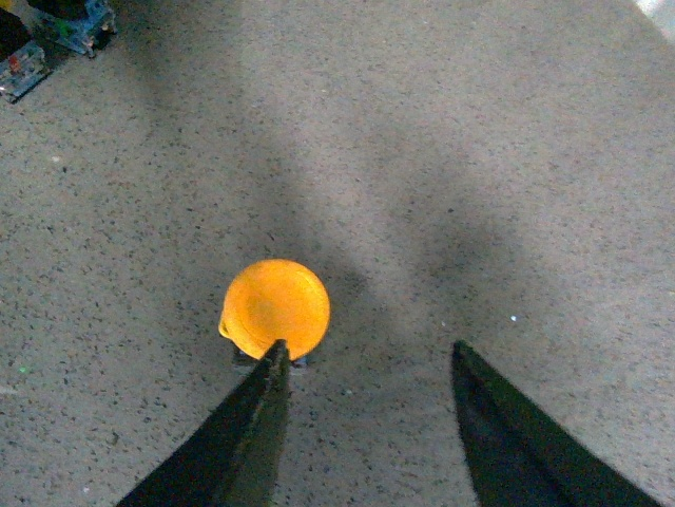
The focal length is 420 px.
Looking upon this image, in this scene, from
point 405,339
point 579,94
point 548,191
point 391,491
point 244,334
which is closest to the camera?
point 244,334

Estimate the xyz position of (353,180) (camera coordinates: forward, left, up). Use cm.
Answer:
(26.5, -1.0, 4.9)

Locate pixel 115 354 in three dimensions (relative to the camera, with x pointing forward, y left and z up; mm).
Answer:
(203, 108, -47)

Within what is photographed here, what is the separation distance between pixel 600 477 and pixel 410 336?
166 millimetres

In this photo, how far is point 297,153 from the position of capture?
0.271 meters

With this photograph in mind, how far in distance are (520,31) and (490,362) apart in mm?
278

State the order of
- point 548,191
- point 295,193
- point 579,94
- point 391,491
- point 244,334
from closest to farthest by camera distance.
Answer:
point 244,334, point 391,491, point 295,193, point 548,191, point 579,94

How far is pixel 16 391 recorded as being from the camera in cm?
19.0

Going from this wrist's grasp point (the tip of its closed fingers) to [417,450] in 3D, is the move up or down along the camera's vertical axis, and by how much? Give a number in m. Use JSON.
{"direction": "down", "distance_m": 0.071}

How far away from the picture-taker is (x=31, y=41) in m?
0.247

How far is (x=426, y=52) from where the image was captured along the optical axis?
0.316 meters

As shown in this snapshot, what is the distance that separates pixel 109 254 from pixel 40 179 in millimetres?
64

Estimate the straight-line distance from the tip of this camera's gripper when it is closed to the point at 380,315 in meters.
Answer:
0.130

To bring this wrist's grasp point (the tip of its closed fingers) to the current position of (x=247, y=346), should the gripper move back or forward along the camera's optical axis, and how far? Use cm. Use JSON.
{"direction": "forward", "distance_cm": 4.1}

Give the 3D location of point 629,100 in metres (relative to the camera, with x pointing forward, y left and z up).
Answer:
(0.329, -0.230, 0.125)

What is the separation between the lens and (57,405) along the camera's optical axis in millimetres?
191

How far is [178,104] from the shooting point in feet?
0.900

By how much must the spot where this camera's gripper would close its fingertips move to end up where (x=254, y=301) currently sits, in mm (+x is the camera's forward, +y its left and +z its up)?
(47, 37, 7)

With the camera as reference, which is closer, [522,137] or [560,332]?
[560,332]

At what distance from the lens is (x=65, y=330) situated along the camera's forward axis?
0.669 ft

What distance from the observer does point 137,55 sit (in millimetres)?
288

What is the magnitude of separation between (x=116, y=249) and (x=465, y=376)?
0.201 m

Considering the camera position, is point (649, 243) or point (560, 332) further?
point (649, 243)

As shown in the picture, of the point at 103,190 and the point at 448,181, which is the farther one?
the point at 448,181

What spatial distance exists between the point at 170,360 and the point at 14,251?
0.332 ft

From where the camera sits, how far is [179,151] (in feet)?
0.848

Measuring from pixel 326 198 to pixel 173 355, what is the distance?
0.409ft
